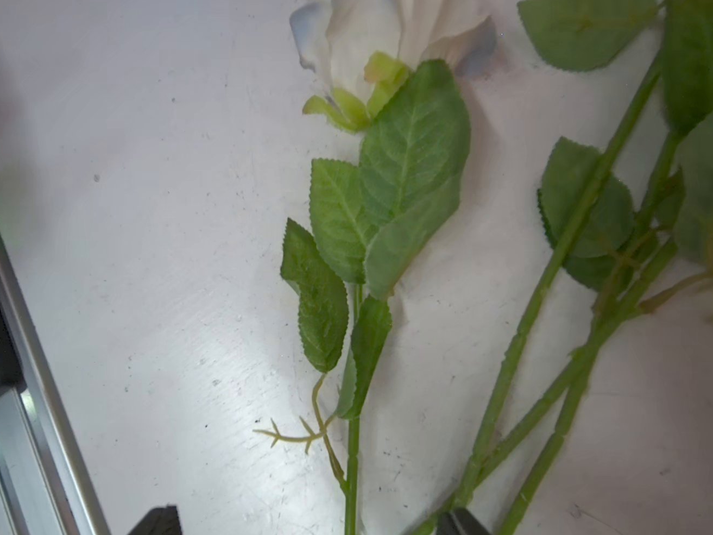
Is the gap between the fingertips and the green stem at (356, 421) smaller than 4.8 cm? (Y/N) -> N
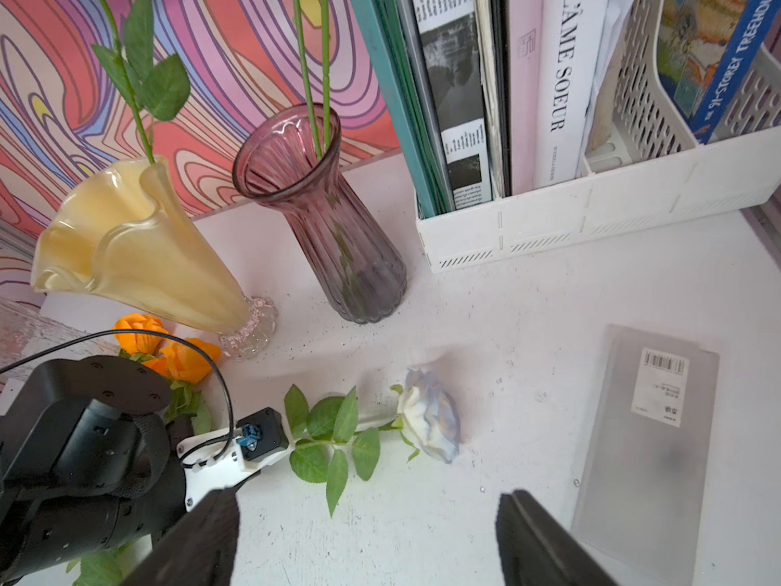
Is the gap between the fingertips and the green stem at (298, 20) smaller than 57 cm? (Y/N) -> Y
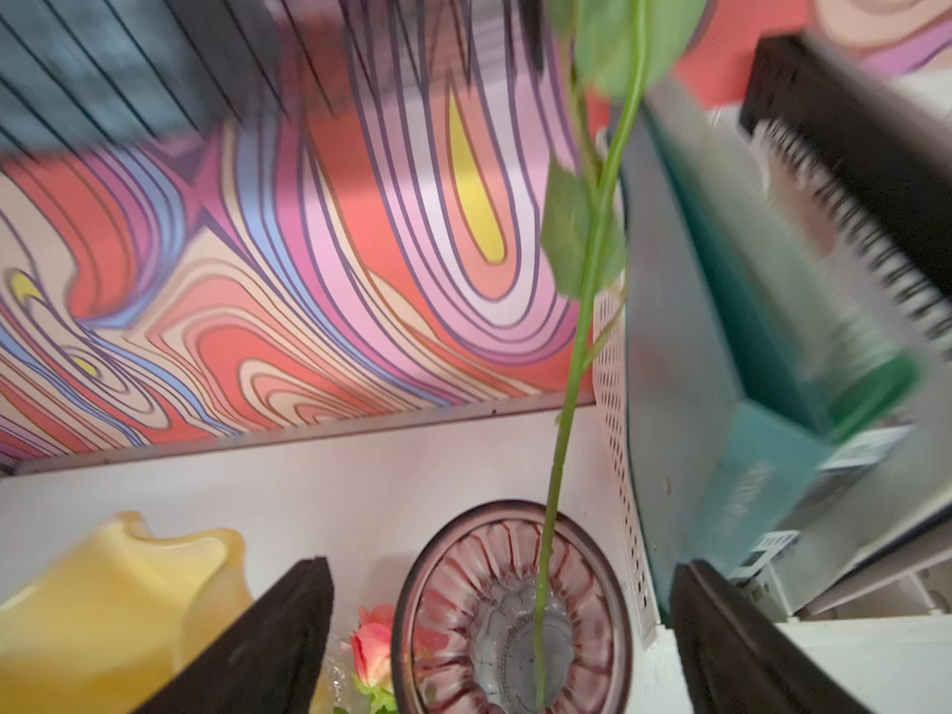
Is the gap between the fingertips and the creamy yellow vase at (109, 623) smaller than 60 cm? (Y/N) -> Y
